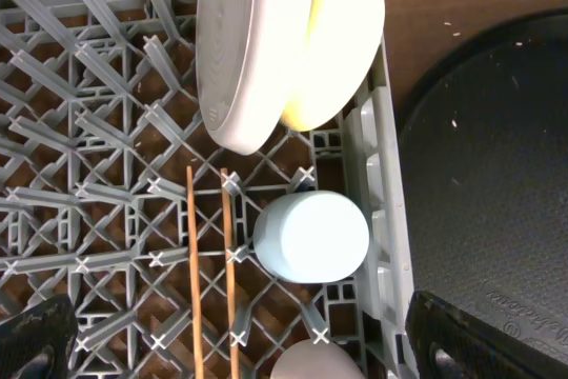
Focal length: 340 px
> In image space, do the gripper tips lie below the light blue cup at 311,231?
Yes.
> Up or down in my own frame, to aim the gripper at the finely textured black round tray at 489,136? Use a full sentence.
To aim directly at the finely textured black round tray at 489,136, the end effector must shift, in its own frame, down.
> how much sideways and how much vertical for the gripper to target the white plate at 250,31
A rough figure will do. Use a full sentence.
The gripper is lined up with the white plate at 250,31 once it moves 0 centimetres right and 7 centimetres up.
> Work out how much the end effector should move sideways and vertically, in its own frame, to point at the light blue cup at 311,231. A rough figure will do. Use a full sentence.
The alignment correction needed for the light blue cup at 311,231 in the end effector's frame is 4 centimetres right and 5 centimetres down.
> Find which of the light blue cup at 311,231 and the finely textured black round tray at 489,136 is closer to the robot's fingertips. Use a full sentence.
Of the light blue cup at 311,231 and the finely textured black round tray at 489,136, the manipulator's fingertips sit nearer to the light blue cup.
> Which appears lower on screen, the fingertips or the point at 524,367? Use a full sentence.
The point at 524,367 is lower in the image.
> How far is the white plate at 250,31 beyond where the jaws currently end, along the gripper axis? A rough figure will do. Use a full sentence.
The axial distance from the jaws to the white plate at 250,31 is 11 centimetres.
